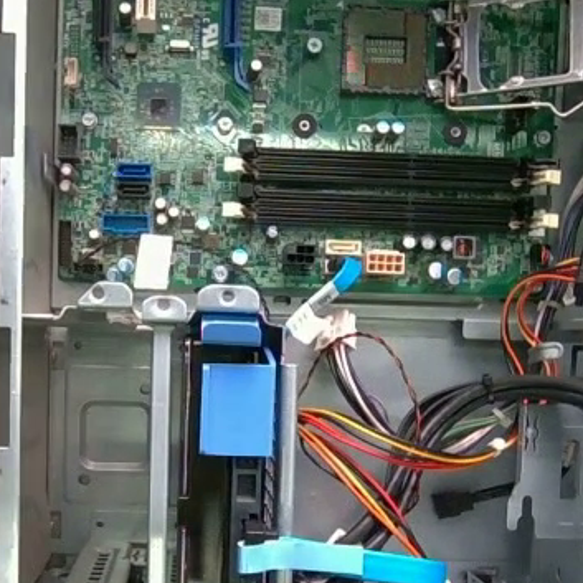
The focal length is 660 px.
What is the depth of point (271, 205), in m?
0.323
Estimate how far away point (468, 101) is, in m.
0.326
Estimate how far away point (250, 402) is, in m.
0.187
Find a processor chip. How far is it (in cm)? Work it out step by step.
Pixel: (385, 40)
Opposite edges: (384, 93), (386, 9)
Apparent size = √((386 − 384)² + (93 − 9)²) = 84 px
Physical size ≈ 4.2 cm
Distance = focal length × physical size ÷ apparent size = 660 × 4.2 ÷ 84 = 33.0 cm
